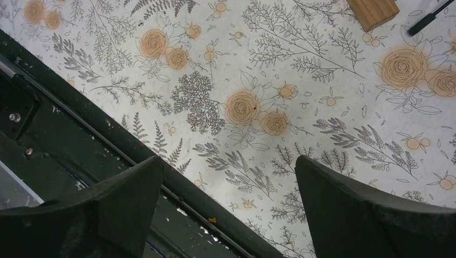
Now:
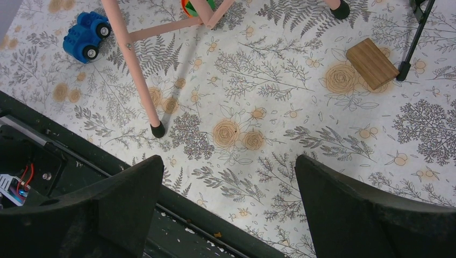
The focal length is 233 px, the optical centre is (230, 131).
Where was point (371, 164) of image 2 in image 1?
[411, 180]
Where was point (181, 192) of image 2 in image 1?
[177, 167]
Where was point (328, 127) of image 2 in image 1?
[370, 127]
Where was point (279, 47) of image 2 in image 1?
[332, 9]
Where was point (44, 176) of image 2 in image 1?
[11, 116]
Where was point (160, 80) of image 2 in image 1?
[168, 22]
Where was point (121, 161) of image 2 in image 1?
[108, 116]
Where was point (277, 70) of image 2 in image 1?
[323, 40]
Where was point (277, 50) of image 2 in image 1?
[328, 12]
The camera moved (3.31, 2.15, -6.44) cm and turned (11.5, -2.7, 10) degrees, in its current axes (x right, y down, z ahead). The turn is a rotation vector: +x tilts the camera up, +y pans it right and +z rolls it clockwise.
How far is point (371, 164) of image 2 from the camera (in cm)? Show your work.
Match in image 1: (411, 180)
Lens distortion: small
Corrected for the turn = (411, 180) rotated by (-11.5, 2.7, -10) degrees = (450, 197)
Disparity in x = 450 - 371 = 79 px
Pixels from centre = 450 - 230 = 220 px
Depth = (focal length * move right - pixels from centre * move ahead) / disparity = (233 * 3.31 - 220 * (-6.44)) / 79 = (771.23 - (-1416.8)) / 79 = 2188.03 / 79 = 27.7 cm
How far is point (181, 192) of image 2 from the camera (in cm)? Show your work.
Match in image 1: (177, 167)
Lens distortion: small
Corrected for the turn = (177, 167) rotated by (-11.5, 2.7, -10) degrees = (197, 225)
Disparity in y = 225 - 192 = 33 px
Pixels from centre = 225 - 131 = 94 px
Depth = (focal length * move down - pixels from centre * move ahead) / disparity = (233 * 2.15 - 94 * (-6.44)) / 33 = (500.95 - (-605.36)) / 33 = 1106.31 / 33 = 33.5 cm
